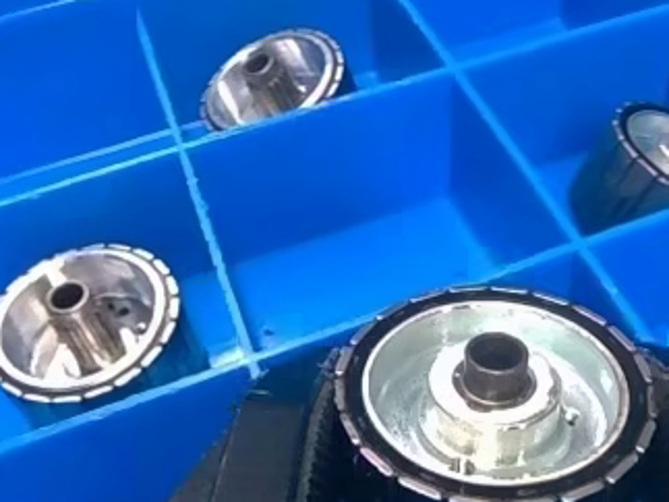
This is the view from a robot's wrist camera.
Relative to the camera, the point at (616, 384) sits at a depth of 8cm.
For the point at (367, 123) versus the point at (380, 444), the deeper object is the point at (367, 123).
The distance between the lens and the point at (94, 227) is 15cm.
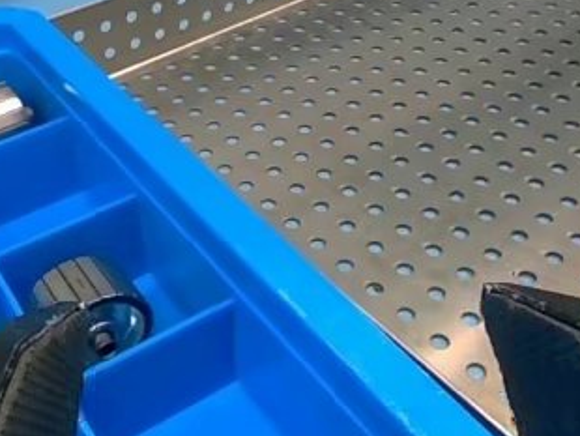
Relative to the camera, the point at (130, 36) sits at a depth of 37cm.
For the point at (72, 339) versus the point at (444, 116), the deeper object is the point at (444, 116).
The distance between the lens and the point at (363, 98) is 35cm.
